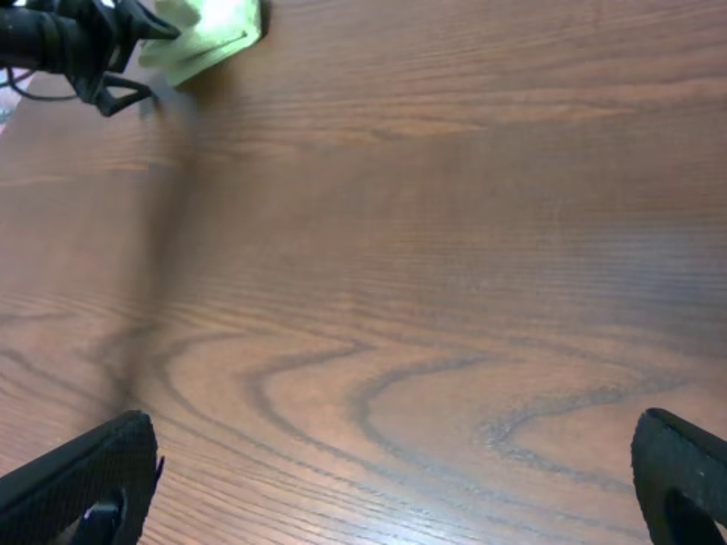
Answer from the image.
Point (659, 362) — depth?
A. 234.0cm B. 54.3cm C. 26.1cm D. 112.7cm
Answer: C
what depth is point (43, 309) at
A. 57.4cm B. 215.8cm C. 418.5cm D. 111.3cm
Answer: A
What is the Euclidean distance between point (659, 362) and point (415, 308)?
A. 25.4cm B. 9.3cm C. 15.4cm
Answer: C
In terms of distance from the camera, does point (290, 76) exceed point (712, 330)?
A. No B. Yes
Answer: B
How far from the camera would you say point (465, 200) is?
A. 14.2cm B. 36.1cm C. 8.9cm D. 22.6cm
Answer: B
